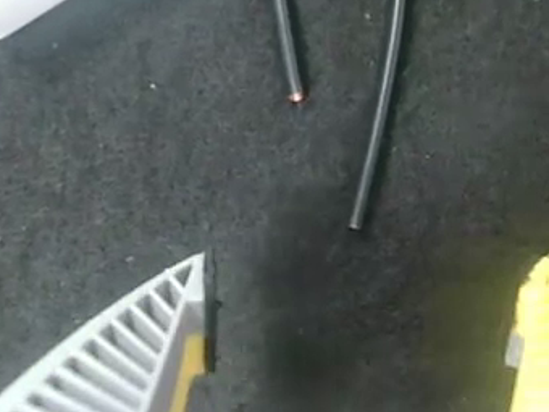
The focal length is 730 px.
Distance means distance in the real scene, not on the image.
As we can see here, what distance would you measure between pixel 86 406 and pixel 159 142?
76 millimetres

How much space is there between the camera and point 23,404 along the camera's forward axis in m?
0.083

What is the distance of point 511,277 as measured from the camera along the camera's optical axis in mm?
141

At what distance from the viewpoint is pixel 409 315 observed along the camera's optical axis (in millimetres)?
143

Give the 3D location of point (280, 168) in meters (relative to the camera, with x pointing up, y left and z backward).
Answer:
(0.007, -0.001, -0.147)

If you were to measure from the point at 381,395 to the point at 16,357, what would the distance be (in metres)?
0.073

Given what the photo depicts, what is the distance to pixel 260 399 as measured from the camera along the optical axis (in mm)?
145

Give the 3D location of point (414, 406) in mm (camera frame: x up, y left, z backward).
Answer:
(-38, -27, -142)

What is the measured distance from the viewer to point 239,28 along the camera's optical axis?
0.492ft

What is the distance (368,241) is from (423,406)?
33mm

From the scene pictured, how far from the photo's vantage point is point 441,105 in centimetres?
14.5

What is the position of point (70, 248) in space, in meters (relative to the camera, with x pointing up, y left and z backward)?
(-0.008, 0.041, -0.151)

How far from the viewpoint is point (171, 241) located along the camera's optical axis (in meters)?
0.149

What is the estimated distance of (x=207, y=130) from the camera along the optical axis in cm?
14.9

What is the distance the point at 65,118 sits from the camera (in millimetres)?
153

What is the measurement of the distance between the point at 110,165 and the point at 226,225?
0.089 feet

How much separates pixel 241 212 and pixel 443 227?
4.0 cm
